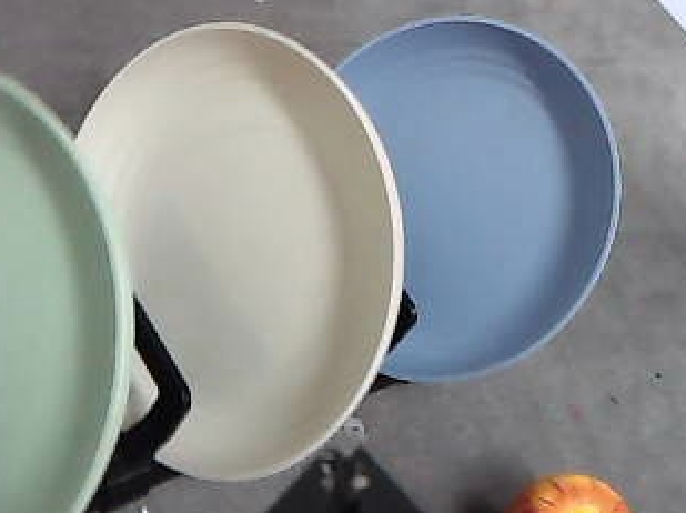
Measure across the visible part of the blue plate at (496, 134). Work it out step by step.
Physical span ≈ 18.5 cm
Edges: (465, 19), (515, 360)
Apparent span = sqrt((515 - 465)^2 + (360 - 19)^2) = 345 px
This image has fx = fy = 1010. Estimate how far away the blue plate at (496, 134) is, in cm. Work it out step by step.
Depth = focal length * physical span / apparent span = 1010 * 18.5 / 345 = 54.2 cm
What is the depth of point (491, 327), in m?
0.538
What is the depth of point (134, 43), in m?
0.673
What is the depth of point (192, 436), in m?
0.472
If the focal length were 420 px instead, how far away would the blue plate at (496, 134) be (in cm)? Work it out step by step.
Depth = focal length * physical span / apparent span = 420 * 18.5 / 345 = 22.5 cm
